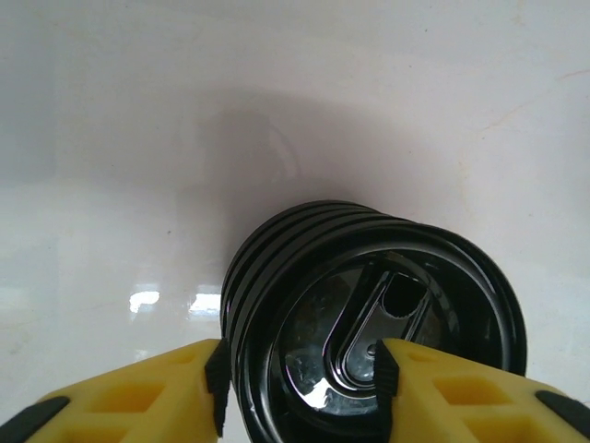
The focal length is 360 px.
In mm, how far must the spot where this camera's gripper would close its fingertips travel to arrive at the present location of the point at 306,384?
27

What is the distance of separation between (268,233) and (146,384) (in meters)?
0.080

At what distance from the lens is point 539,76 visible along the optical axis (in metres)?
0.170

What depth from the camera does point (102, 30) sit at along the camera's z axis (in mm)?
137

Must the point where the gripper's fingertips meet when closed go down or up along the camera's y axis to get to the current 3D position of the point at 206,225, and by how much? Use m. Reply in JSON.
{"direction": "up", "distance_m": 0.033}

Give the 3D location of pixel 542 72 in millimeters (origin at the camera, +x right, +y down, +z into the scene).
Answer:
(117, -70, 170)

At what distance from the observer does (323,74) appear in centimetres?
15.3

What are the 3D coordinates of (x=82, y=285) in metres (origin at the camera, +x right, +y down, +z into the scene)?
(-0.092, 0.028, 0.156)

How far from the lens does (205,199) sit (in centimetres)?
15.6

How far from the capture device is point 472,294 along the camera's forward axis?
0.369ft

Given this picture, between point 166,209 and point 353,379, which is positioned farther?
point 166,209

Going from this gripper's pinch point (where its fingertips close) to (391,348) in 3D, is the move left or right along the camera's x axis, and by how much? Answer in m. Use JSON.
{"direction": "right", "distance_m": 0.020}

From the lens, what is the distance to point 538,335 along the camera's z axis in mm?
203

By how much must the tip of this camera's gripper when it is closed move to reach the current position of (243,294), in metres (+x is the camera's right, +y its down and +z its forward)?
(-0.018, -0.011, 0.023)

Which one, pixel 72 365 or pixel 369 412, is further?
pixel 72 365

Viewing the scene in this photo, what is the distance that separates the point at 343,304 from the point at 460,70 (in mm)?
121

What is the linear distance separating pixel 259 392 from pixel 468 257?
71mm

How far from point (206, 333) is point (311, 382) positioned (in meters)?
0.072

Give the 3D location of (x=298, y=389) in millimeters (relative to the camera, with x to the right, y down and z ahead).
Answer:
(1, 53, 113)

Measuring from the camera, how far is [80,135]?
0.143 meters

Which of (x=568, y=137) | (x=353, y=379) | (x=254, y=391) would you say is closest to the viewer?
(x=254, y=391)

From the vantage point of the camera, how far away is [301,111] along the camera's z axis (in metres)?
0.155

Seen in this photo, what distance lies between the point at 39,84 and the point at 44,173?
0.110ft

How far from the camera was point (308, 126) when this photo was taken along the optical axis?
157mm

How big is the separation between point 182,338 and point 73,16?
13.9cm

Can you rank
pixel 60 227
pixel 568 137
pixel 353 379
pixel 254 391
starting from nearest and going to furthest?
pixel 254 391 < pixel 353 379 < pixel 60 227 < pixel 568 137
